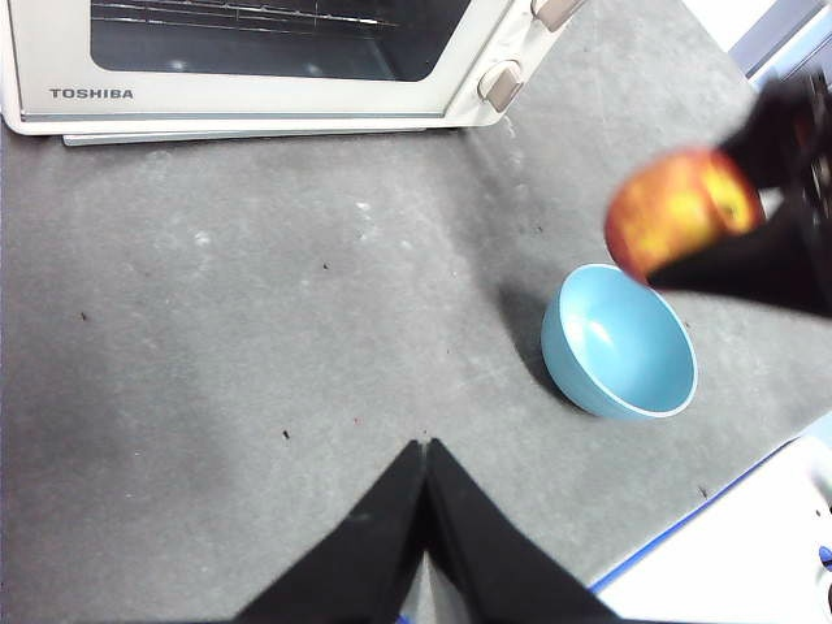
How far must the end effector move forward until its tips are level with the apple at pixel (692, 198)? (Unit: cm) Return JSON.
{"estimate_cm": 17.9}
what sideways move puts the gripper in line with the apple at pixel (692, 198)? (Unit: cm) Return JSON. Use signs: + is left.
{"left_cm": -12.6}
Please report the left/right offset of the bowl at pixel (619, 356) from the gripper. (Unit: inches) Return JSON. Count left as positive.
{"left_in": -6.1}
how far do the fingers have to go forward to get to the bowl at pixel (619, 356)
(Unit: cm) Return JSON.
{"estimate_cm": 33.2}
